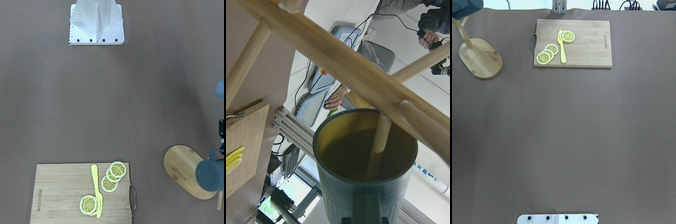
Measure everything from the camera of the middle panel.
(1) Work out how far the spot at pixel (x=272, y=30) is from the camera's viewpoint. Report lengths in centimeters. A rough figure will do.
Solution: 17 centimeters.
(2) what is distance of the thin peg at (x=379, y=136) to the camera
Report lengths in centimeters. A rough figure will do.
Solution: 16 centimeters.
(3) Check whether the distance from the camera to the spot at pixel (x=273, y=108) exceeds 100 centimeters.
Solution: No.
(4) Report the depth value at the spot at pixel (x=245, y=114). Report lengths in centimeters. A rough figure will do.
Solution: 44 centimeters.
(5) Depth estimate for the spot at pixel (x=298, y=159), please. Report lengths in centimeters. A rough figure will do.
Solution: 164 centimeters.
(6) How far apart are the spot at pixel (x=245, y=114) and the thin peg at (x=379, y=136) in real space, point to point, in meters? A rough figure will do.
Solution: 0.36 meters.
